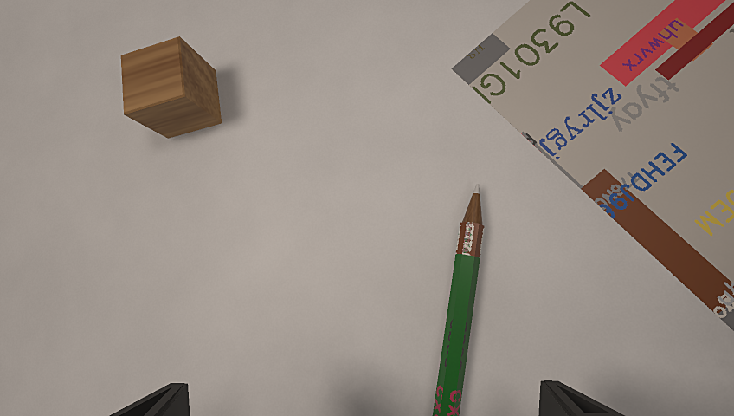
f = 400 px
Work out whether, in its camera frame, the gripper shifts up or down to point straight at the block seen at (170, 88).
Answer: up
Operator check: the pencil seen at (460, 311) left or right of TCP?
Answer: right
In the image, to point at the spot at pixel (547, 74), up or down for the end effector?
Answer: up
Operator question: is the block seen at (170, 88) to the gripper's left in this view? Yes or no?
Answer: yes
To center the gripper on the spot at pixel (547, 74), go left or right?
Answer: right
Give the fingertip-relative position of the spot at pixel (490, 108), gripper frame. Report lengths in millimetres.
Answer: 54 millimetres right; 87 millimetres up; 74 millimetres forward
